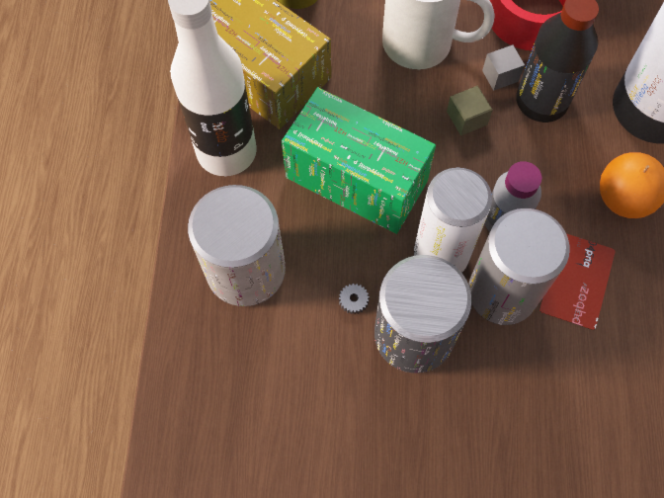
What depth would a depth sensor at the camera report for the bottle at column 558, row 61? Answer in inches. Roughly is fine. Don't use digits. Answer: Thirty inches.
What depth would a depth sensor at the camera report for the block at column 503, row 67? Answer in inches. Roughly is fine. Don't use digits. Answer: Thirty-three inches.
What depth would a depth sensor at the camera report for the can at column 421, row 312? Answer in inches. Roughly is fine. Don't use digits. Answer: Twenty-six inches.
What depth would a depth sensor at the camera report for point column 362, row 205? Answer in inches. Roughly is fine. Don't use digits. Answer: Thirty-one inches.
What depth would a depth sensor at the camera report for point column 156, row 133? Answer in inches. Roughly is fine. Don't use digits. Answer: Seventy-one inches.
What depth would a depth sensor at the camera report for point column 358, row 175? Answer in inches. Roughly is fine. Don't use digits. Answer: Twenty-nine inches.
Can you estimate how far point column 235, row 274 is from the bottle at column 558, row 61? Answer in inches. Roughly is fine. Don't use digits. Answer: Fourteen inches.
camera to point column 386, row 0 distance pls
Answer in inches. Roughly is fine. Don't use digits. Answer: Thirty-two inches.
